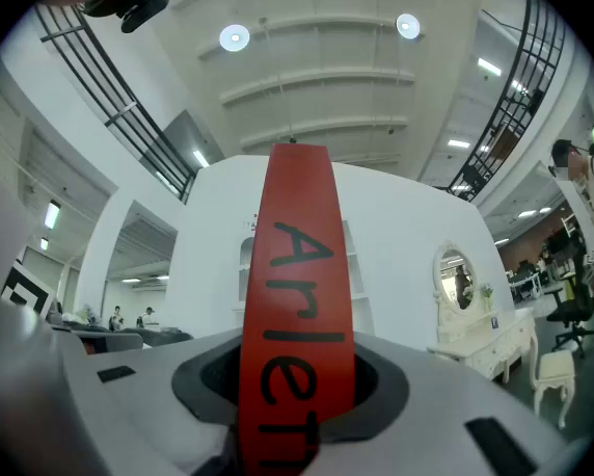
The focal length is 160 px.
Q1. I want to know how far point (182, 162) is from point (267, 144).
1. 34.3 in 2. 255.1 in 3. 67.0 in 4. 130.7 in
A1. 4

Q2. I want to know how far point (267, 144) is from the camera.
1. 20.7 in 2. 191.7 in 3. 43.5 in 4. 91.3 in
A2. 2

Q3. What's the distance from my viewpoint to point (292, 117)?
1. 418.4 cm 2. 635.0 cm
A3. 1

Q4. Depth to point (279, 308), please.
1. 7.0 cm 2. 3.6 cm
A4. 1

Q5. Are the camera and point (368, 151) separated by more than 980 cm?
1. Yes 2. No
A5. 2

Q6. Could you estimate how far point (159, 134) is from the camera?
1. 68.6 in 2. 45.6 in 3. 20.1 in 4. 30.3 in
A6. 1

